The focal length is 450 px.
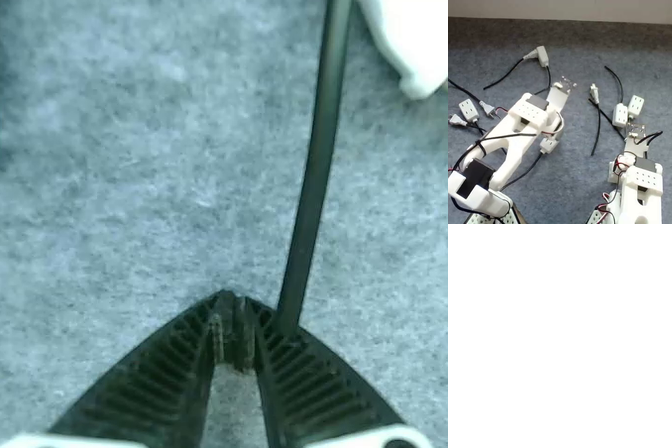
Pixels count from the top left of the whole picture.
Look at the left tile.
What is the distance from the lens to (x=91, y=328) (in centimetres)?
12.3

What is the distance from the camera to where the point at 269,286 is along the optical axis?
115 millimetres

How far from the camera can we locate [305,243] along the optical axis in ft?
0.28

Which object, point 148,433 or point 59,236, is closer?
point 148,433

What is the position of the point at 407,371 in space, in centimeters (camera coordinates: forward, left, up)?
(11.9, -5.0, -4.1)

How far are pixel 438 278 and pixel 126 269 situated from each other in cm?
8.0

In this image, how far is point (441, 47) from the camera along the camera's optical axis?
0.267 ft

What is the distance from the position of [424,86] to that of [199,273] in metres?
0.07

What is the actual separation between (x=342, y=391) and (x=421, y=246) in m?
0.04

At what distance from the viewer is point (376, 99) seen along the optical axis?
0.10 m

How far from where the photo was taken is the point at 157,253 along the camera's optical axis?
4.51 inches

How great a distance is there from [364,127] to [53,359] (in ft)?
0.33

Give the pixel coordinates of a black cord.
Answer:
(314, 165)

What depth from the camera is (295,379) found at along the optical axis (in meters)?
0.09

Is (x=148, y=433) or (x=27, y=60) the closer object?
(x=148, y=433)

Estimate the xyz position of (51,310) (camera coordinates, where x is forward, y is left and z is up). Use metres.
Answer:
(0.122, 0.044, -0.023)

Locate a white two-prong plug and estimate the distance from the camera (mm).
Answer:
[433, 31], 81 mm

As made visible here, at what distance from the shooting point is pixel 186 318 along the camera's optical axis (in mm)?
108
